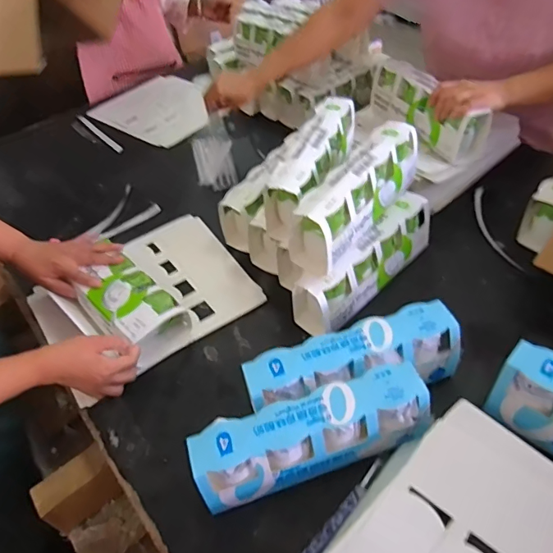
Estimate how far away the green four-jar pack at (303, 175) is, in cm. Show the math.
Edge pixels: (352, 101), (266, 224)
Real span ≈ 24.2 cm
Apparent span = √((352 − 266)² + (224 − 101)²) = 150 px
Focal length ≈ 460 px
Distance from the camera = focal length × real span ÷ apparent span = 460 × 24.2 ÷ 150 = 74.2 cm
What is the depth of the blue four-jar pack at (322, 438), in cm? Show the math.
Edge pixels: (192, 475), (427, 387)
Real span ≈ 29.5 cm
Apparent span = √((427 − 192)² + (475 − 387)²) = 251 px
Distance from the camera = focal length × real span ÷ apparent span = 460 × 29.5 ÷ 251 = 54.1 cm
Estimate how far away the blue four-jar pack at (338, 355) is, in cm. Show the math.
Edge pixels: (247, 390), (460, 332)
Real span ≈ 28.5 cm
Apparent span = √((460 − 247)² + (390 − 332)²) = 221 px
Distance from the camera = focal length × real span ÷ apparent span = 460 × 28.5 ÷ 221 = 59.3 cm
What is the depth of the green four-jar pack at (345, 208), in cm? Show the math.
Edge pixels: (414, 127), (290, 259)
Real span ≈ 27.3 cm
Apparent span = √((414 − 290)² + (259 − 127)²) = 181 px
Distance from the camera = focal length × real span ÷ apparent span = 460 × 27.3 ÷ 181 = 69.4 cm
